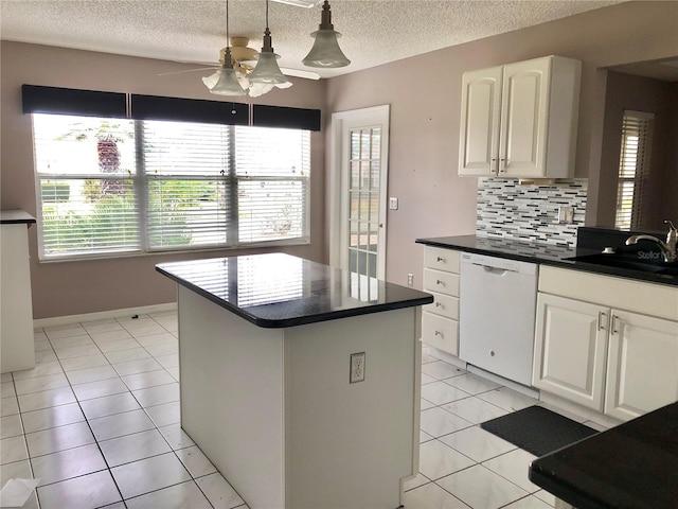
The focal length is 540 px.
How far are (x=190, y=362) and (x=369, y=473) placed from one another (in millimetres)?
1163

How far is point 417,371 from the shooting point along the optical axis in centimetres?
229

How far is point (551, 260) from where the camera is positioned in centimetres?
315

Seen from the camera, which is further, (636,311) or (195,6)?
(195,6)

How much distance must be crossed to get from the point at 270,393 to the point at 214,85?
185cm

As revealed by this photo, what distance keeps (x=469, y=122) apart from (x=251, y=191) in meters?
2.71

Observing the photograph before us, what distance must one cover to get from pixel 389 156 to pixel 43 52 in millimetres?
3166

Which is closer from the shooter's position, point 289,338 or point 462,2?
point 289,338

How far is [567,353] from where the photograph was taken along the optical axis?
309cm

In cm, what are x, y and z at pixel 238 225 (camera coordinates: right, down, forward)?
(-107, -31, 578)

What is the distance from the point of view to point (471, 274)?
3.68 meters

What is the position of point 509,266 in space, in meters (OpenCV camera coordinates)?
(1.07, 0.08, 3.40)

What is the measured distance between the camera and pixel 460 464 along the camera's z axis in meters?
2.64

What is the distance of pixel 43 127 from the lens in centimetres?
471

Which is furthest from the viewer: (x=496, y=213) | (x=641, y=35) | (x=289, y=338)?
(x=496, y=213)

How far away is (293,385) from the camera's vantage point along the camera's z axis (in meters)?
1.98

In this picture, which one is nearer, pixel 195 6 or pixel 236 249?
pixel 195 6

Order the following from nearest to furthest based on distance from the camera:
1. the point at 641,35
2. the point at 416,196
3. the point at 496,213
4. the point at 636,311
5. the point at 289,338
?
the point at 289,338
the point at 636,311
the point at 641,35
the point at 496,213
the point at 416,196

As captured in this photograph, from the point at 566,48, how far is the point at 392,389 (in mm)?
2738

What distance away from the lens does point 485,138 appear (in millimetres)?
3816

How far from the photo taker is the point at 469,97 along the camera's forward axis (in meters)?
3.89

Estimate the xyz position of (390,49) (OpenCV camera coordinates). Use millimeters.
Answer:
(437, -1742, 4602)

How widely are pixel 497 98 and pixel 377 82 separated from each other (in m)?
1.89
